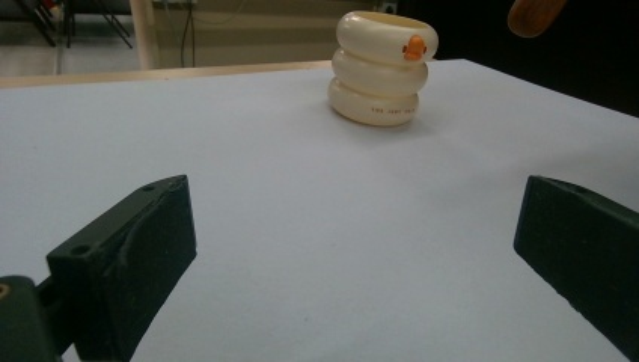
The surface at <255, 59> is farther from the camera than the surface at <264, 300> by 1.448 m.
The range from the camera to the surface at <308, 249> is 0.195 m.
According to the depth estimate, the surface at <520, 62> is 0.825 m from the camera.
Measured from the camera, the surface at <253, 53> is 1.595 m away.
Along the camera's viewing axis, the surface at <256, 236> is 0.200 m out.
